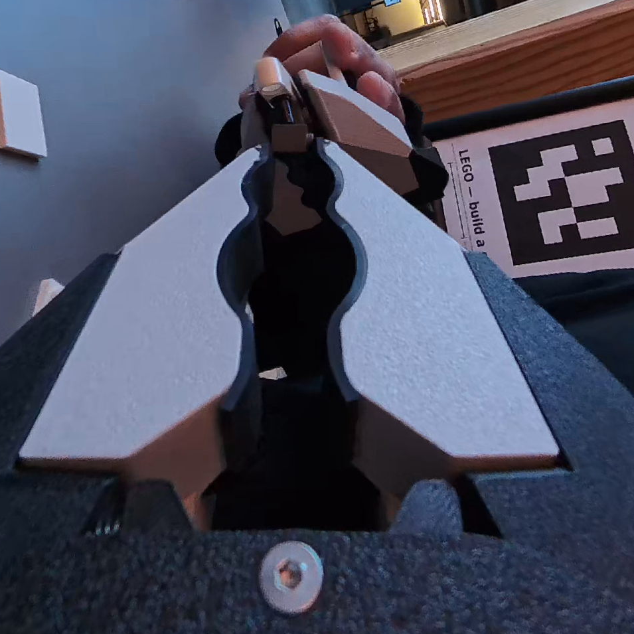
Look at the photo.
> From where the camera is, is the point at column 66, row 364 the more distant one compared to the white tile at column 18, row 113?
no
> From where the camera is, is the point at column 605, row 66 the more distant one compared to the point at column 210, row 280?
yes
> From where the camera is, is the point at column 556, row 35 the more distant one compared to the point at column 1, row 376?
yes
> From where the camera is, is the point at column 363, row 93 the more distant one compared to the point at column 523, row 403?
yes
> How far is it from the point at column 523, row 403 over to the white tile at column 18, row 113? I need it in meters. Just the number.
0.153
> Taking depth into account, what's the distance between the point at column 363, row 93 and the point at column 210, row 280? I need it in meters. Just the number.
0.127
